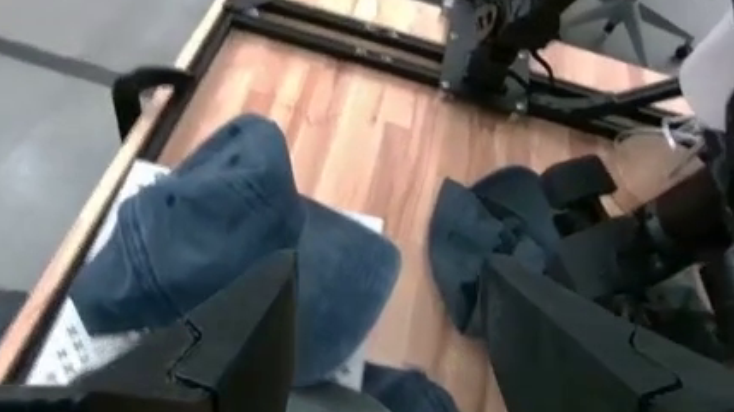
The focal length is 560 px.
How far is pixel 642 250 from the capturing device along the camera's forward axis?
0.422 metres

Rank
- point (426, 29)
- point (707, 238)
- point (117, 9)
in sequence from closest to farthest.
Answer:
1. point (707, 238)
2. point (426, 29)
3. point (117, 9)

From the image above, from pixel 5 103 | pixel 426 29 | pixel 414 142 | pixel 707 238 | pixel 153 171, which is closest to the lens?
pixel 707 238

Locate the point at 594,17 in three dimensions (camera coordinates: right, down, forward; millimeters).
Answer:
(897, -745, 2197)

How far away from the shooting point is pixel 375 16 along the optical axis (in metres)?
0.837

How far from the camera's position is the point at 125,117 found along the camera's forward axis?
666 mm

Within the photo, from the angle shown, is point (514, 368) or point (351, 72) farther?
point (351, 72)

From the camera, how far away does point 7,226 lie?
1.396 metres

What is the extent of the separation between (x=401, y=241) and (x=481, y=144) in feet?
0.658

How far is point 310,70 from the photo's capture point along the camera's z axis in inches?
29.64

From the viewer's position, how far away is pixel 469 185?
0.701 meters

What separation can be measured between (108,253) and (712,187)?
402 mm

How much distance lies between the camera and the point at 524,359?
0.090 m

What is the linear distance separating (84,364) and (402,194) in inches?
15.92

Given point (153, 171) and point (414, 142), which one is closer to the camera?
point (153, 171)

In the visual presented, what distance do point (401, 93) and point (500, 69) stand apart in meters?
0.136

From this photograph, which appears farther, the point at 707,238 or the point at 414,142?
the point at 414,142

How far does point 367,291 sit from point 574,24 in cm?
212.1

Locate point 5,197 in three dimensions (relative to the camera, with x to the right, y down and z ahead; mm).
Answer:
(-970, -23, 1438)

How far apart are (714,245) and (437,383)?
0.853 feet

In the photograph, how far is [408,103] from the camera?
757 mm

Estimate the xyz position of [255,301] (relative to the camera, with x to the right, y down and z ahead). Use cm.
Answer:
(-1.6, 1.4, 8.1)

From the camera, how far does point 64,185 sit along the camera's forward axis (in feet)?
4.907
